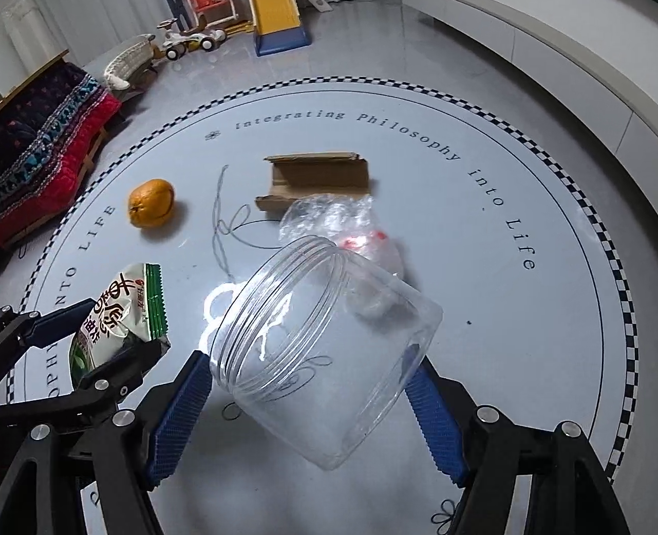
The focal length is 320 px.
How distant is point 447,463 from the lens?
0.072 meters

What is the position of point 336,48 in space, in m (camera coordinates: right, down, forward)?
(0.076, -1.400, 1.667)

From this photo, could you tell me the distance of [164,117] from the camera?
149.0cm

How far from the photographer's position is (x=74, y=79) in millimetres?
1079

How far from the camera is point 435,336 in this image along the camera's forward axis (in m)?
0.236

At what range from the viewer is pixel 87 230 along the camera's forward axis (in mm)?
376

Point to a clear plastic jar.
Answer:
[327,353]

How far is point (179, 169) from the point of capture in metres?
0.405

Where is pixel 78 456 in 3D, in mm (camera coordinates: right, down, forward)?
(-77, 59, 61)

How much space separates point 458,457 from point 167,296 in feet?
0.984

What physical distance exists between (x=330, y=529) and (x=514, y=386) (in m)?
0.174

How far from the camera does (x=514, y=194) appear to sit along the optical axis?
300 millimetres

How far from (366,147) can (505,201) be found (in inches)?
6.96

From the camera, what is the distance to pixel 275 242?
30.7cm

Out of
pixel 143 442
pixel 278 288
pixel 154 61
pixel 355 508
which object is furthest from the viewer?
pixel 154 61

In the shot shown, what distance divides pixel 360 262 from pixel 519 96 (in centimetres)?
165.1

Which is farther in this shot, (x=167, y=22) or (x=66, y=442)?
(x=167, y=22)

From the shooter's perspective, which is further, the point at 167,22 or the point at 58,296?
the point at 167,22
